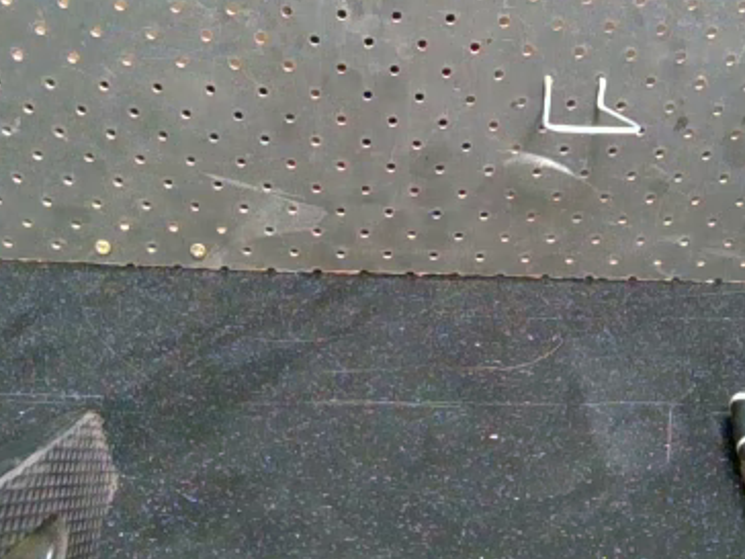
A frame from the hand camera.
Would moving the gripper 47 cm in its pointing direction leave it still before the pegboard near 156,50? no
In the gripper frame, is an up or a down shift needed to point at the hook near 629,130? down
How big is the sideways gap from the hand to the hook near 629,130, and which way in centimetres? right: 10.1 cm
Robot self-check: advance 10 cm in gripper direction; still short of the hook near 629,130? yes
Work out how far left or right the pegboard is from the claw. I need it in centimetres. left: 13.3 cm
